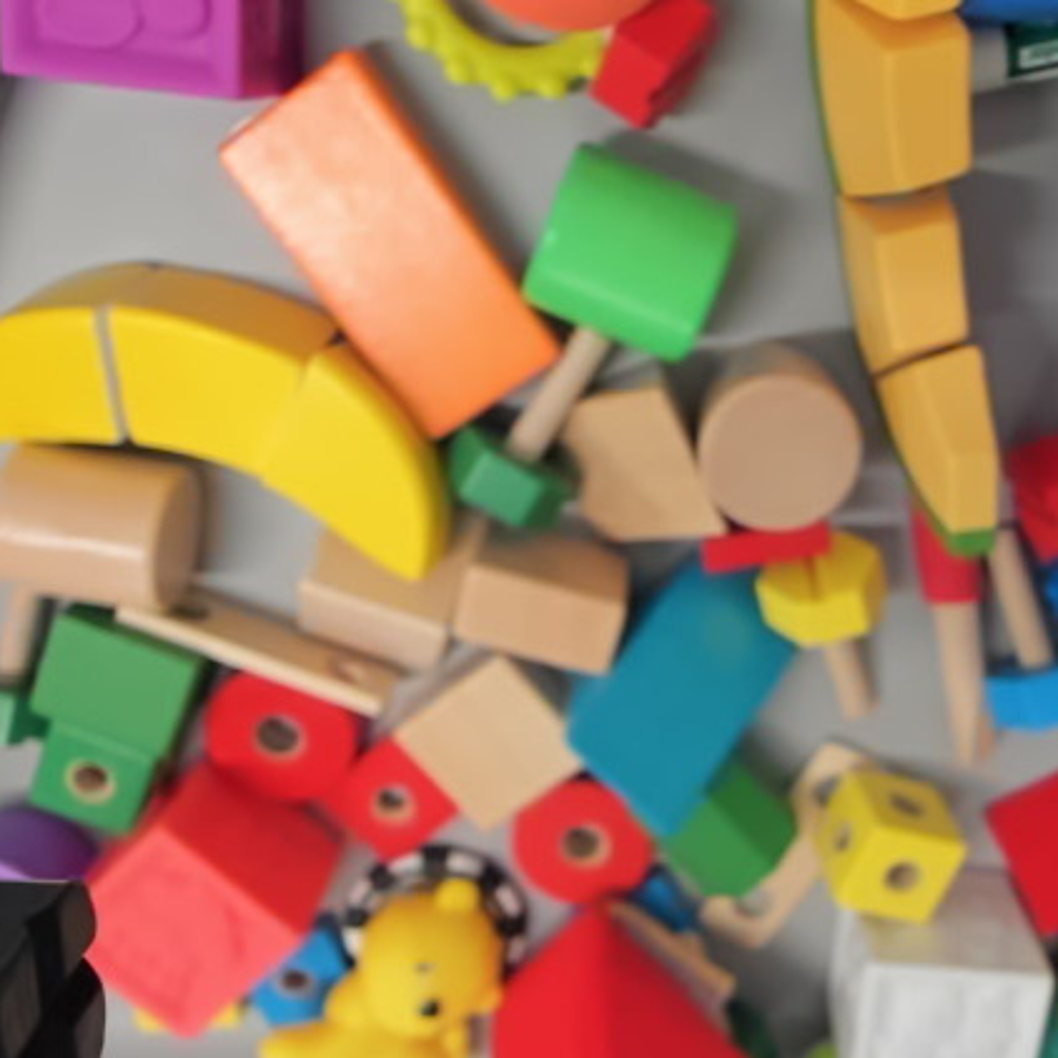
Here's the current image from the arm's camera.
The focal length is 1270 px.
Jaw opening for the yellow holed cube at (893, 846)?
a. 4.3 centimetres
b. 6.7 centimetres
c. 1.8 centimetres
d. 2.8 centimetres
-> a.
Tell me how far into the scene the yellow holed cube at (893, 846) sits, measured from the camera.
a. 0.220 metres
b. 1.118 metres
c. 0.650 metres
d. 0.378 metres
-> d.
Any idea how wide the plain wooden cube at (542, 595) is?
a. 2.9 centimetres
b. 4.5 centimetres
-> b.
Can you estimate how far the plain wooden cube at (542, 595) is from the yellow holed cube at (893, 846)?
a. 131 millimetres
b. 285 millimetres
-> a.
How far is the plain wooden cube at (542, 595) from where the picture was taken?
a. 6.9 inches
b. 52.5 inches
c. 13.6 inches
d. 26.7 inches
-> c.
